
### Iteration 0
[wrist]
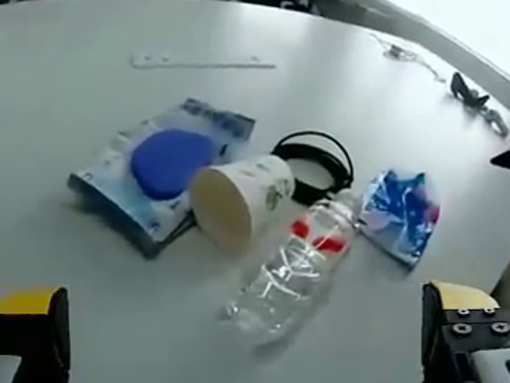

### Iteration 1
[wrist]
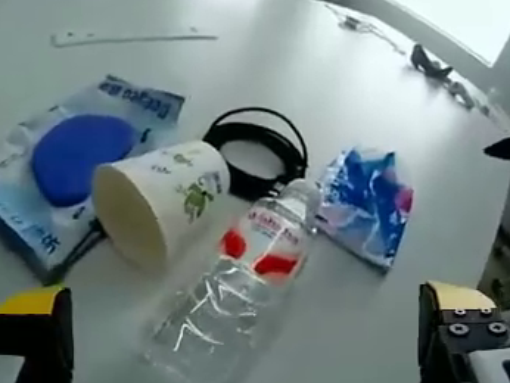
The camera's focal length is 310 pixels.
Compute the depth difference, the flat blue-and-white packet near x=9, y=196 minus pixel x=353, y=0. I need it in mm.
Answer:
-1984 millimetres.
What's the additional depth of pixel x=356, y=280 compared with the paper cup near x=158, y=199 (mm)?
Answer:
84 millimetres.
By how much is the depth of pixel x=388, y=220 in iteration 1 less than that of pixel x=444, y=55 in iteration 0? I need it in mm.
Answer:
1628 millimetres.
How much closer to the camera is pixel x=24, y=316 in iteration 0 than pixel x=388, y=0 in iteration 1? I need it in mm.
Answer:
1890 millimetres.
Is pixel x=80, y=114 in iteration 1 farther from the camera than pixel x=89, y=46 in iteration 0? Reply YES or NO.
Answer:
NO.
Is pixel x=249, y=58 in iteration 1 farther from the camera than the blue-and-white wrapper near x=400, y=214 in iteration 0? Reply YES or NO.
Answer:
YES.
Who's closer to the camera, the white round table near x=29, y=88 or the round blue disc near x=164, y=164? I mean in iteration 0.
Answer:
The round blue disc.
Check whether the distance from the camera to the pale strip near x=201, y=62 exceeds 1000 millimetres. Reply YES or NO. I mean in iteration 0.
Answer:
NO.
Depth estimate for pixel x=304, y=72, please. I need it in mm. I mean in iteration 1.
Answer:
526 millimetres.
